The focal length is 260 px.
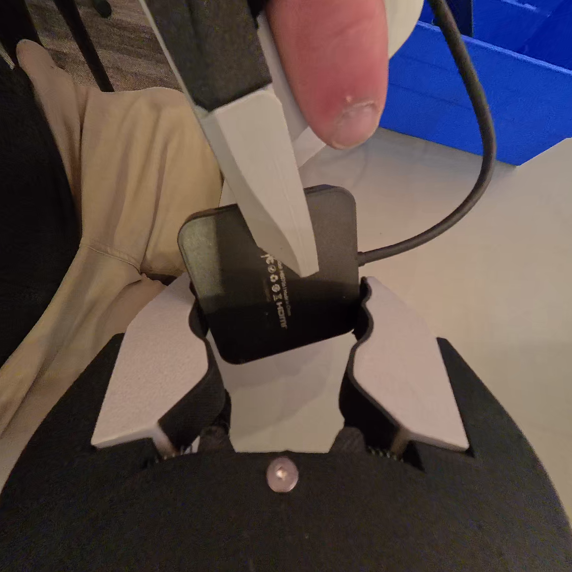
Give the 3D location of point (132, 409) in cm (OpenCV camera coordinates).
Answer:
(-3.7, 3.0, 6.2)

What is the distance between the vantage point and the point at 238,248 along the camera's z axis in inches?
3.50

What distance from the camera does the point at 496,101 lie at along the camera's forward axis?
262mm

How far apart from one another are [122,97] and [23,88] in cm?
8.4

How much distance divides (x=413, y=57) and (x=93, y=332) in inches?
14.27

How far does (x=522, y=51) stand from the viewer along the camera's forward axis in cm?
37.4

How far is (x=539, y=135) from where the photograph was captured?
0.290 m

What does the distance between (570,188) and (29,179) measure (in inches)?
22.41

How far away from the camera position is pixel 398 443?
6.2cm

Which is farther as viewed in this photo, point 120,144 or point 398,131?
point 398,131

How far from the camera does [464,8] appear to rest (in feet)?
0.949

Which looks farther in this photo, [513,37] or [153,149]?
[513,37]

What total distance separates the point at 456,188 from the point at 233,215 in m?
0.326

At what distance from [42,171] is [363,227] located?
0.278 metres

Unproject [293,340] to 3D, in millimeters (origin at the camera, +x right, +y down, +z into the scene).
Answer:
(3, 23, 107)

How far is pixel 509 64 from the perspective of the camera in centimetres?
23.0

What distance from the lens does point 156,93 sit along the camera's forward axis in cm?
29.6

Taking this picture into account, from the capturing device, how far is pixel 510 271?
0.959ft

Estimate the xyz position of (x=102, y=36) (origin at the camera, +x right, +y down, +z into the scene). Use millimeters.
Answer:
(-782, -1059, 1140)

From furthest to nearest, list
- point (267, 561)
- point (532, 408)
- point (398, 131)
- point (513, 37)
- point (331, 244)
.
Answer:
point (513, 37), point (398, 131), point (532, 408), point (331, 244), point (267, 561)

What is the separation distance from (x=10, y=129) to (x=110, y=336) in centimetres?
16.3

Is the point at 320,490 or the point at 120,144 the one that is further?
the point at 120,144

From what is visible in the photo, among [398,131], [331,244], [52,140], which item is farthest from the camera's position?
[398,131]
